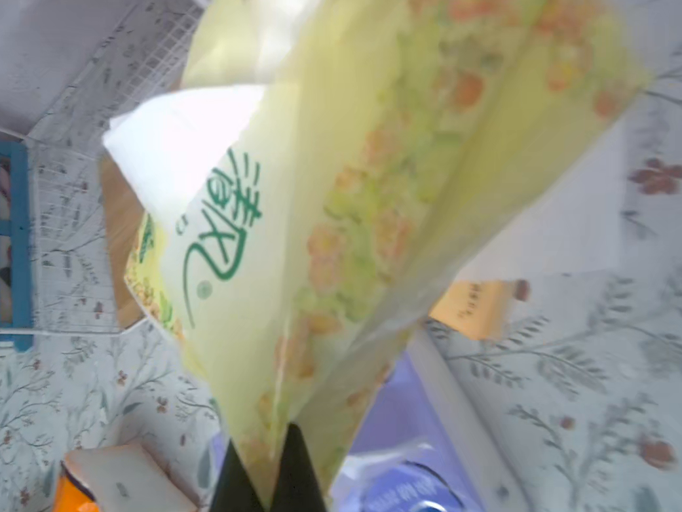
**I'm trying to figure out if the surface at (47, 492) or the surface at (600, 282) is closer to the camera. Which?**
The surface at (600, 282).

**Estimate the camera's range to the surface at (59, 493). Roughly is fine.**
32 cm.

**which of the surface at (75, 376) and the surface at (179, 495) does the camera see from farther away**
The surface at (75, 376).

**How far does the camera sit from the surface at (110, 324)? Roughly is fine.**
43 cm.

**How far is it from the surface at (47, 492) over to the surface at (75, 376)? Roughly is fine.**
11 cm.

